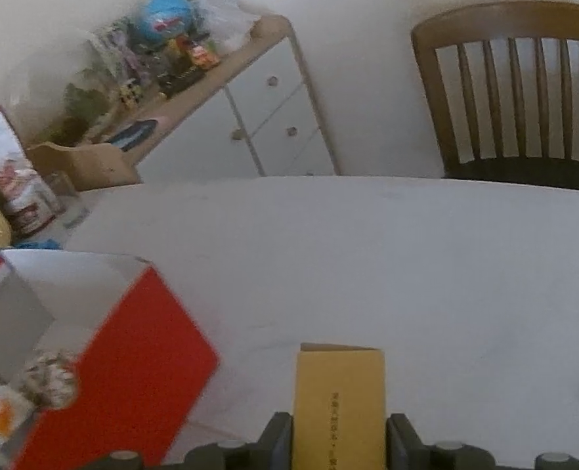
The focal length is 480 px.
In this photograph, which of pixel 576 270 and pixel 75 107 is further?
pixel 75 107

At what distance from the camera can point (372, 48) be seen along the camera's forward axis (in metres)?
1.081

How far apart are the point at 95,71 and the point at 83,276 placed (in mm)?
725

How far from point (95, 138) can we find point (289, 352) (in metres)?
0.730

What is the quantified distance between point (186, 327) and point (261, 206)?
0.726ft

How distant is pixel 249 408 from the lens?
33.8 cm

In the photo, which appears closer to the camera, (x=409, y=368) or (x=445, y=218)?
(x=409, y=368)

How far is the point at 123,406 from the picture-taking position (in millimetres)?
298

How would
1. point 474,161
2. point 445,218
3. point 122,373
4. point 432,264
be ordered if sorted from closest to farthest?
point 122,373
point 432,264
point 445,218
point 474,161

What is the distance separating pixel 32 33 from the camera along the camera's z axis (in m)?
0.907

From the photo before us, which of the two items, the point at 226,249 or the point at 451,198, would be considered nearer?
the point at 451,198

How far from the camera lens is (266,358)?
0.370 m

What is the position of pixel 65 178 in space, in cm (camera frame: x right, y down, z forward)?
(-34.2, -9.5, 69.4)

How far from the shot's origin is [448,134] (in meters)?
1.020

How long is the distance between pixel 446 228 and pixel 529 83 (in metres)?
0.687

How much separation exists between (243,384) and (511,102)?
34.37 inches

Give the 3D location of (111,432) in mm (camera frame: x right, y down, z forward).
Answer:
(-120, 125, 288)

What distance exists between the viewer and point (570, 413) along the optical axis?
24.5 centimetres

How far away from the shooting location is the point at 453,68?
947 millimetres

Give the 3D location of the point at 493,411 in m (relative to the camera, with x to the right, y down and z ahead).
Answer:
(0.125, 0.106, 0.267)

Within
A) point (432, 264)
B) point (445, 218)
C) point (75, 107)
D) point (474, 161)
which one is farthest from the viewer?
point (474, 161)

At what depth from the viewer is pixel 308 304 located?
399 mm

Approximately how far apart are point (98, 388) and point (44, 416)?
1.67 inches
